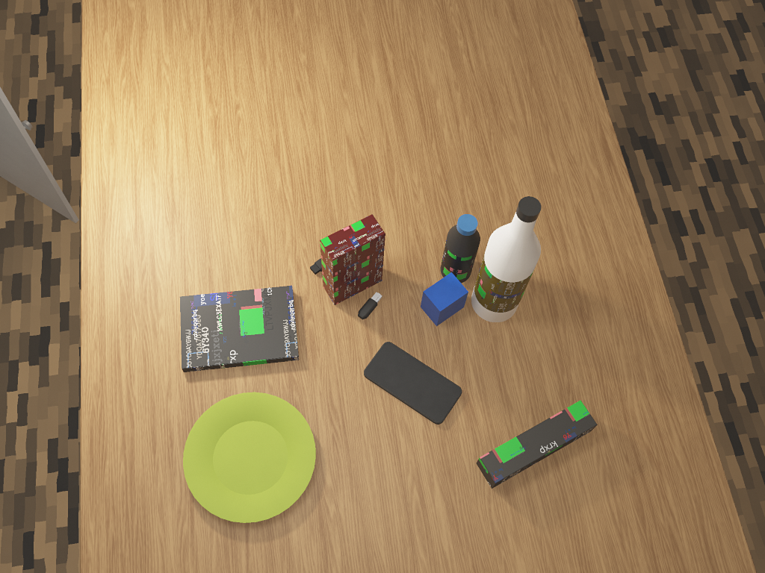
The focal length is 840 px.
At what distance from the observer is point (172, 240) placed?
54.85 inches

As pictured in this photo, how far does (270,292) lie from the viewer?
134.0cm

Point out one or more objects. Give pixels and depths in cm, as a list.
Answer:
- block [444,299]: 129.8 cm
- plug [369,306]: 134.0 cm

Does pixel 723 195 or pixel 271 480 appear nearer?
pixel 271 480

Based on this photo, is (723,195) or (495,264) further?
(723,195)

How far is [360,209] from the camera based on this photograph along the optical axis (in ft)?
4.693

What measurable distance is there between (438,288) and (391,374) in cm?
15.2

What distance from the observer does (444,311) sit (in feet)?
4.274

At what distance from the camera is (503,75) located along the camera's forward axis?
1.563 metres

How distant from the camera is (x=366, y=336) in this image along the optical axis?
52.42 inches

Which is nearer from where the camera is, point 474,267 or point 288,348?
point 288,348

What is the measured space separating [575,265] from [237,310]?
0.561 meters

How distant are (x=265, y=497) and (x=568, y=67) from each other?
37.68 inches

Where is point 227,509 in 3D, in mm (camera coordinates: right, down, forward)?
(-221, 319, 1197)

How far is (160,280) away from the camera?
53.59 inches

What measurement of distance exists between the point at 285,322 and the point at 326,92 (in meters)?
0.466

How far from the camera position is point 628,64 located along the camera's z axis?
9.168ft

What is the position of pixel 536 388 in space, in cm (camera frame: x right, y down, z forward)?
(24.0, 15.8, 130.4)
